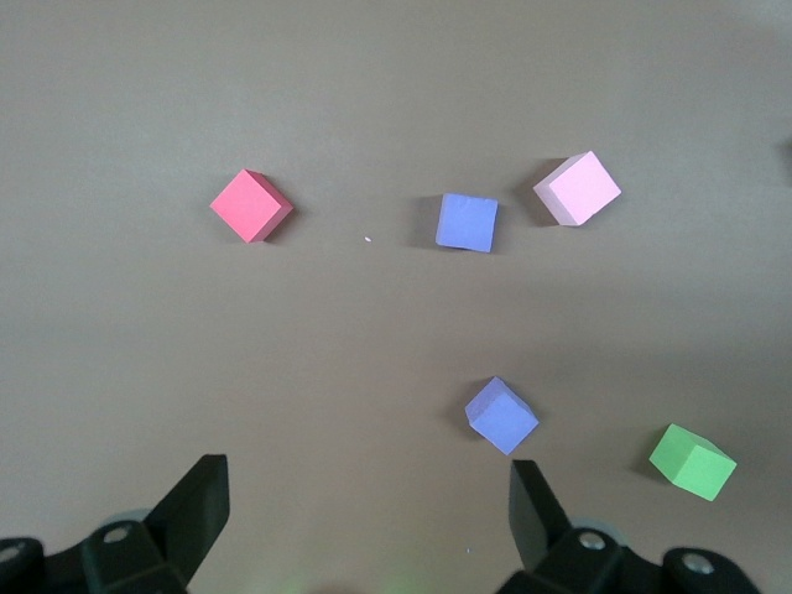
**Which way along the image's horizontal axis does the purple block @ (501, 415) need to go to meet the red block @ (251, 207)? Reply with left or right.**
Left

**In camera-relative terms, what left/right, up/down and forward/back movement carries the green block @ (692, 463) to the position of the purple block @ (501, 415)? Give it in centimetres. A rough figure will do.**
24 centimeters left, then 6 centimeters up, then 2 centimeters back

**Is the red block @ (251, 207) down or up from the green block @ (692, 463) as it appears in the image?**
Up

